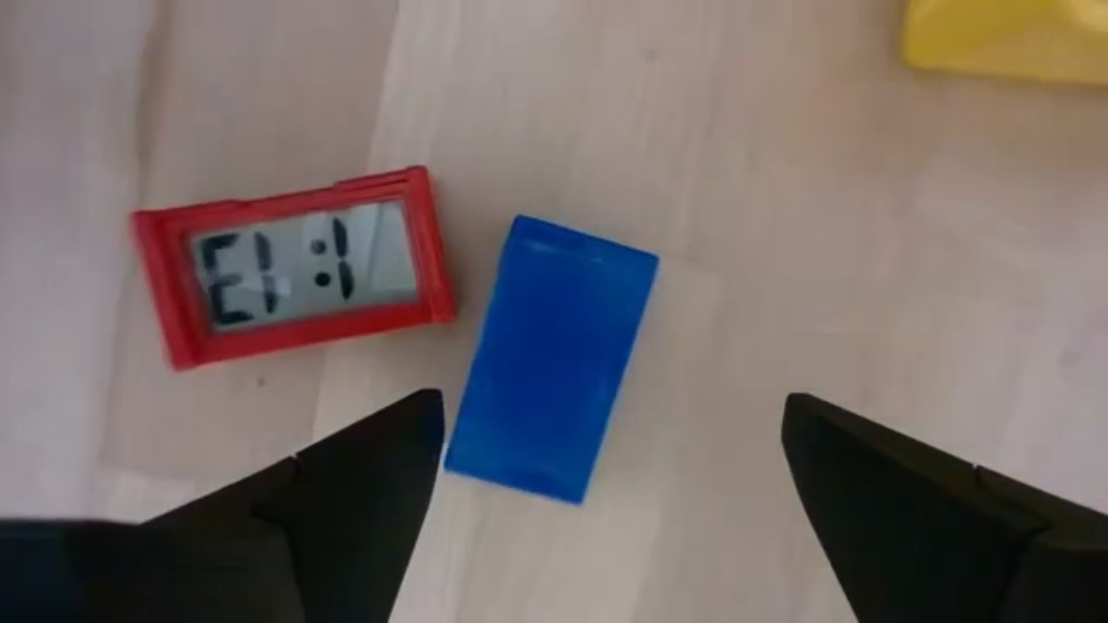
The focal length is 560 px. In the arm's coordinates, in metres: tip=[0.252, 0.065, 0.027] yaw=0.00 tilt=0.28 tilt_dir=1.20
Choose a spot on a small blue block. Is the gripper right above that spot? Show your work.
Small blue block: pixel (575, 279)
Spot straight below the gripper: (593, 391)
Offset right in the image ~ -0.004 m
Offset up in the image ~ 0.026 m
Image right, in the arm's axes = (cos(yaw), sin(yaw)) = (cos(0.00), sin(0.00)) = (1.000, 0.000)
Image up, in the arm's axes = (-sin(yaw), cos(yaw)) = (0.000, 1.000)
Move = offset right * image right + offset up * image up = -0.004 * (1.000, 0.000) + 0.026 * (0.000, 1.000) = (-0.004, 0.026) m
Goal = tip + move = (0.252, 0.065) + (-0.004, 0.026) = (0.248, 0.091) m
Distance to move = sqrt((-0.004)**2 + 0.026**2) = 0.026 m
Lined up (within 0.02 m)? 0.026 >= 0.02, so no
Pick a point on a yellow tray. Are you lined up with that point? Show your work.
Yellow tray: pixel (959, 40)
Spot straight below the gripper: (593, 391)
Offset right in the image ~ 0.084 m
Offset up in the image ~ 0.080 m
Image right, in the arm's axes = (cos(yaw), sin(yaw)) = (cos(0.00), sin(0.00)) = (1.000, 0.000)
Image up, in the arm's axes = (-sin(yaw), cos(yaw)) = (0.000, 1.000)
Move = offset right * image right + offset up * image up = 0.084 * (1.000, 0.000) + 0.080 * (0.000, 1.000) = (0.084, 0.080) m
Goal = tip + move = (0.252, 0.065) + (0.084, 0.080) = (0.336, 0.145) m
Distance to move = sqrt(0.084**2 + 0.080**2) = 0.116 m
Lined up (within 0.02 m)? 0.116 >= 0.02, so no
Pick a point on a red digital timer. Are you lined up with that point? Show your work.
Red digital timer: pixel (286, 270)
Spot straight below the gripper: (593, 391)
Offset right in the image ~ -0.069 m
Offset up in the image ~ 0.028 m
Image right, in the arm's axes = (cos(yaw), sin(yaw)) = (cos(0.00), sin(0.00)) = (1.000, 0.000)
Image up, in the arm's axes = (-sin(yaw), cos(yaw)) = (0.000, 1.000)
Move = offset right * image right + offset up * image up = -0.069 * (1.000, 0.000) + 0.028 * (0.000, 1.000) = (-0.069, 0.028) m
Goal = tip + move = (0.252, 0.065) + (-0.069, 0.028) = (0.183, 0.093) m
Distance to move = sqrt((-0.069)**2 + 0.028**2) = 0.074 m
Lined up (within 0.02 m)? 0.074 >= 0.02, so no
